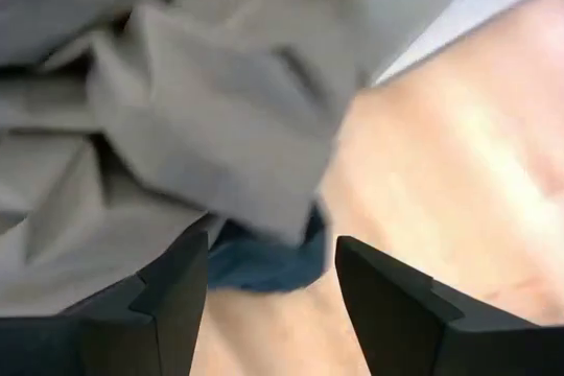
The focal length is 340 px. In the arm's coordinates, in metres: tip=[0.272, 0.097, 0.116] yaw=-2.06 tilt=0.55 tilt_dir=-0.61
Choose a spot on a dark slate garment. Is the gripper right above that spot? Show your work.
Dark slate garment: at (266, 260)
Going straight down, the gripper lands at: (248, 249)
Gap right in the image ≈ 0.011 m
Gap up in the image ≈ -0.006 m
Image right, in the arm's axes = (cos(yaw), sin(yaw)) = (cos(-2.06), sin(-2.06)) = (-0.470, -0.883)
Image up, in the arm's axes = (-sin(yaw), cos(yaw)) = (0.883, -0.470)
Move = gap right * image right + gap up * image up = 0.011 * (-0.470, -0.883) + (-0.006) * (0.883, -0.470) = (-0.010, -0.007) m
Target = tip + move = (0.272, 0.097) + (-0.010, -0.007) = (0.262, 0.090) m
Length of the move = sqrt((-0.010)^2 + (-0.007)^2) = 0.012 m
Lined up (within 0.02 m)? 0.012 < 0.02, so yes
